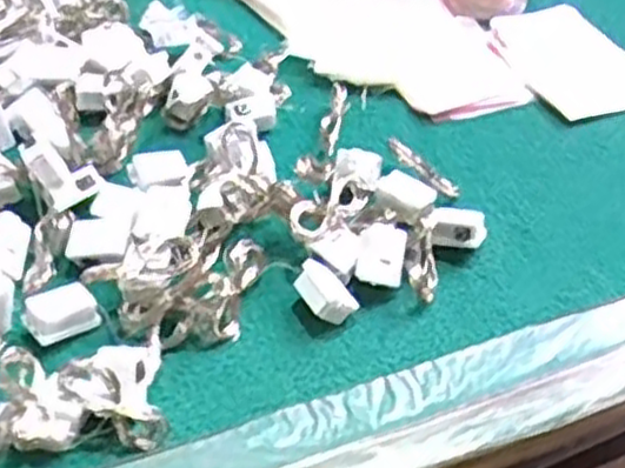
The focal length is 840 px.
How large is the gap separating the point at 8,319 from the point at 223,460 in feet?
0.38

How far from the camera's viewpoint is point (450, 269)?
0.41m

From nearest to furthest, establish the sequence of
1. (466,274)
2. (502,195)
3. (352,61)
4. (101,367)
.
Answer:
1. (101,367)
2. (466,274)
3. (502,195)
4. (352,61)

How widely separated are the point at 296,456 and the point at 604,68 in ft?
1.08

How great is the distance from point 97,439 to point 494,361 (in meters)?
0.17

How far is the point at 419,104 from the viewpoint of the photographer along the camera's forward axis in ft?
1.69

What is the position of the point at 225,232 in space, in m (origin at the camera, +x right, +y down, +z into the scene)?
(-0.041, -0.001, 0.410)

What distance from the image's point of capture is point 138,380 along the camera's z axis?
343 mm

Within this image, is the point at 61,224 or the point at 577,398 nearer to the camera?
the point at 577,398

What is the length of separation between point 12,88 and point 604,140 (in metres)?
0.34

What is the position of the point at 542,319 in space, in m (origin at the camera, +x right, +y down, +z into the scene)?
(0.107, 0.040, 0.386)

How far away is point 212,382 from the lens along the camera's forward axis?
36.2cm

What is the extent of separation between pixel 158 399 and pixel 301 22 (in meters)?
0.29

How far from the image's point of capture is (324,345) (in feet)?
1.23

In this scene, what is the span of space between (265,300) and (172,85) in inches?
6.24

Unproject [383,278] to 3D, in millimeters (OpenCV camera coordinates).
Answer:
(33, 20, 389)

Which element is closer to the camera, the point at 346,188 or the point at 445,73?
the point at 346,188

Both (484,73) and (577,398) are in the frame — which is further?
(484,73)

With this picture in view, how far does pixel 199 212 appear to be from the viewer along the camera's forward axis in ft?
1.37

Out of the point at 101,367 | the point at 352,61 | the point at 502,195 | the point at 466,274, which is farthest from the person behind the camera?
the point at 352,61

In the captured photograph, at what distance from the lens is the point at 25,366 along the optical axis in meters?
0.34

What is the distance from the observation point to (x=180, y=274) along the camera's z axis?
387 mm

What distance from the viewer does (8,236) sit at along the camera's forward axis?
39.8 cm
